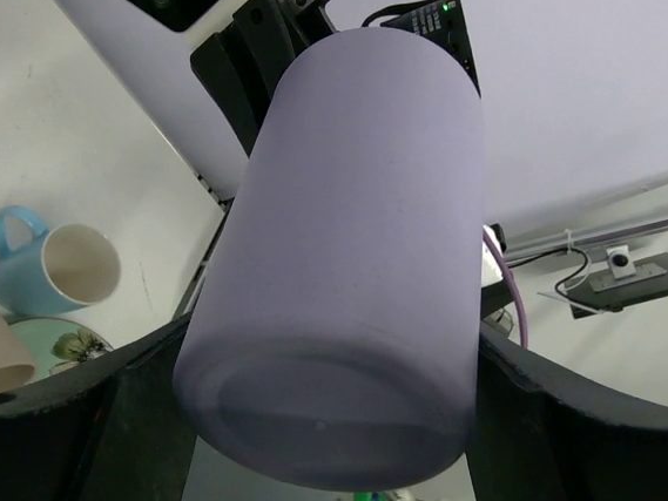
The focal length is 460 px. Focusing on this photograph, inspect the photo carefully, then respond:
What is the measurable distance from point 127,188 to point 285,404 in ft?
2.100

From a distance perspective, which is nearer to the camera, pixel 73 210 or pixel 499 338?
pixel 499 338

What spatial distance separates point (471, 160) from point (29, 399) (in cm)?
11.7

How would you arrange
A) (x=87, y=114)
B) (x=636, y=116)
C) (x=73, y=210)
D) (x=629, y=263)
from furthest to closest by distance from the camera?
1. (x=629, y=263)
2. (x=636, y=116)
3. (x=87, y=114)
4. (x=73, y=210)

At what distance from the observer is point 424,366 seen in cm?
8.3

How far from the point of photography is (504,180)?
31.74 inches

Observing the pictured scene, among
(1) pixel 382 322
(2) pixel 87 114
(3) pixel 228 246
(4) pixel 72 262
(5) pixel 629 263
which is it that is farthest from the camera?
(5) pixel 629 263

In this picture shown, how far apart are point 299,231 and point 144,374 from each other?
4.5cm

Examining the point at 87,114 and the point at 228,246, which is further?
the point at 87,114

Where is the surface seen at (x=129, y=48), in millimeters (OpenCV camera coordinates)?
(-307, -304, 702)

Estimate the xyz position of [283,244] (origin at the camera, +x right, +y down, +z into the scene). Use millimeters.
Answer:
(-10, -1, 96)

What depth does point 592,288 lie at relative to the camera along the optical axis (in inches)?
30.71

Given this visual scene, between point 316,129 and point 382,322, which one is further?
point 316,129

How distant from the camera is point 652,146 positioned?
74.7 centimetres

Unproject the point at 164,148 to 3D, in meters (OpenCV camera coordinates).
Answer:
(-0.271, -0.164, 0.748)

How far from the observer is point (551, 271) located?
882mm

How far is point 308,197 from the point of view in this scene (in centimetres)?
10.4

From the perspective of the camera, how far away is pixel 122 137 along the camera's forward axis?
0.675 m

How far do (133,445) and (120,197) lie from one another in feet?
2.012

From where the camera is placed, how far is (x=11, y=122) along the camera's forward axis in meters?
0.531

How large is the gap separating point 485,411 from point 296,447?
0.043 metres

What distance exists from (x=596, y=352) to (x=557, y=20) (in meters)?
0.912

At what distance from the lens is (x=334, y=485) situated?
4.36 inches
